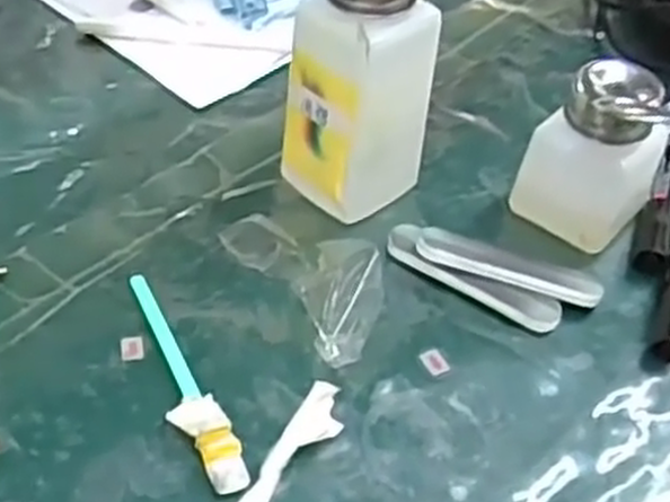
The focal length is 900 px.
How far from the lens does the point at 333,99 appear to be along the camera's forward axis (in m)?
0.40

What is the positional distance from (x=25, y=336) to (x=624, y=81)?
28.5cm

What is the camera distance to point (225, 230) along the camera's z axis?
1.419 ft

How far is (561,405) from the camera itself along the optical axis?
37.9 centimetres

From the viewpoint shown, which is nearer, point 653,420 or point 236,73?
point 653,420

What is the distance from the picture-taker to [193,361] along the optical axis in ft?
1.24

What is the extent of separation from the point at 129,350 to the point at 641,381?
0.721 feet

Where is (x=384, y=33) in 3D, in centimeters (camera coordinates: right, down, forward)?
(2.0, -9.2, 38.7)

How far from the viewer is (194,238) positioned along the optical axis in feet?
1.41

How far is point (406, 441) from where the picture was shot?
359 mm

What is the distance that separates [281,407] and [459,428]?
0.07 m

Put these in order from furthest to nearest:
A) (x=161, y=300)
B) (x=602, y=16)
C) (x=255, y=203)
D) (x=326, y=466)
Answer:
(x=602, y=16), (x=255, y=203), (x=161, y=300), (x=326, y=466)

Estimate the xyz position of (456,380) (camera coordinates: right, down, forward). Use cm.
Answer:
(5.1, 5.5, 38.4)

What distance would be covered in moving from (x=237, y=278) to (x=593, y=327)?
164mm

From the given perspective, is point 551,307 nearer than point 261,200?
Yes

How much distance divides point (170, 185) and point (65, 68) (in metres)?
0.13

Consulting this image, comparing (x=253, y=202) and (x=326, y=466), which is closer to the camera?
(x=326, y=466)

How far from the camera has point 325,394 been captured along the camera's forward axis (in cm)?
35.3

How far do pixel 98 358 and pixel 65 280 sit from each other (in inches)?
1.90

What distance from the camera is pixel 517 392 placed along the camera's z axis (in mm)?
382

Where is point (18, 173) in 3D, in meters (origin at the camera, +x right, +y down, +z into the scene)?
(-0.163, -0.040, 0.461)

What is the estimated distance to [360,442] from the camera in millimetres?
356

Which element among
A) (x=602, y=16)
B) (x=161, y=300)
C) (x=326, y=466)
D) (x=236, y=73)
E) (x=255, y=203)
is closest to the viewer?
(x=326, y=466)
